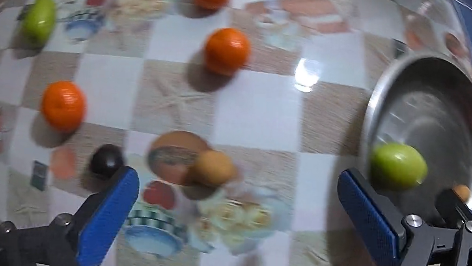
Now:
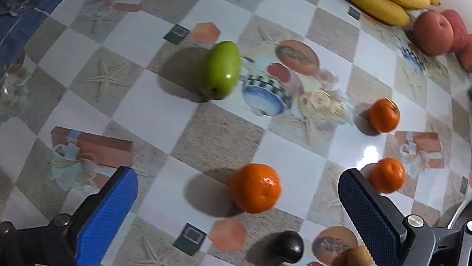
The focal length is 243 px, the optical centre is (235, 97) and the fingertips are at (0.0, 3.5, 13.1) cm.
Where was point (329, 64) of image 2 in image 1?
out of view
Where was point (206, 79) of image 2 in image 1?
[25, 33]
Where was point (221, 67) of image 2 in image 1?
[33, 18]
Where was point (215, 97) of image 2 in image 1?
[40, 44]
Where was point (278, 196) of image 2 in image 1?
[85, 108]
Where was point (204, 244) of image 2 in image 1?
[48, 177]
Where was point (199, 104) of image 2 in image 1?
[35, 56]
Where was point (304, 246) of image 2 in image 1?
[127, 161]
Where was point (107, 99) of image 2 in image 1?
out of view
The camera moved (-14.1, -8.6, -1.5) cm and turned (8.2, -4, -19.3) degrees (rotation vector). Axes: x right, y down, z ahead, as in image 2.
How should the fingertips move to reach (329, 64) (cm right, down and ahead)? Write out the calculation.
Same point in image 1: out of view, so can't triangulate
Depth ≈ 26.2 cm
Right of the camera ≈ 10.7 cm
Down from the camera ≈ -3.8 cm
From the fingertips = (right, down, depth) − fingertips = (10.7, -3.8, 26.2) − (0.0, 3.5, 13.1) = (10.7, -7.3, 13.1) cm
Between the fingers? no
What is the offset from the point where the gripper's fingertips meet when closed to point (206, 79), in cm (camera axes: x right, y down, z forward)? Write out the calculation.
Same point in image 1: (25, 33)
Lens distortion: too large to triangulate
Depth ≈ 20.5 cm
Right of the camera = (x − centre x) × depth / focal length = (206 − 235) × 20.5 / 243 = -2.4 cm
Down from the camera = (y − centre y) × depth / focal length = (79 − 97) × 20.5 / 243 = -1.5 cm
From the fingertips = (right, down, depth) − fingertips = (-2.4, -1.5, 20.5) − (0.0, 3.5, 13.1) = (-2.4, -5.0, 7.4) cm
Between the fingers? no
